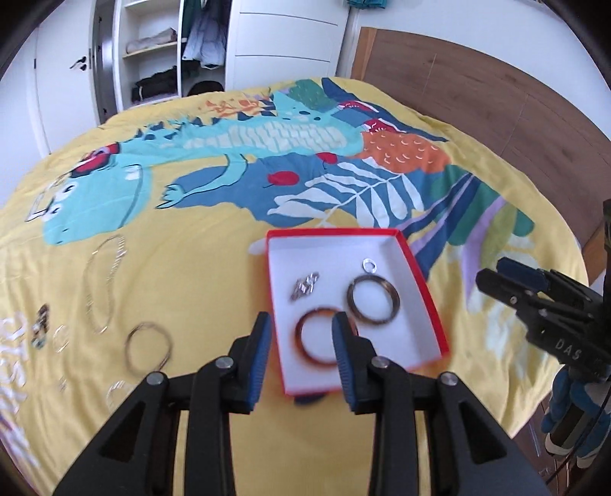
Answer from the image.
### how far away is the bedspread at column 213, row 229 from the camera in this shot
In centimetres, please. Digits only.
34

### how far away is the spot at pixel column 131, row 195 from the camera in this shot
In centimetres, please. Digits only.
37

### how far away is the red-rimmed white box at column 425, row 301 from the camera in this shot
In centimetres, please. Digits only.
28

### how far away is the spot at pixel column 306, row 296 from the camera in this shot
In centimetres, please. Digits only.
30

### how far away is the spot at pixel column 477, row 265 from the camera in this shot
In centimetres, please. Digits only.
34

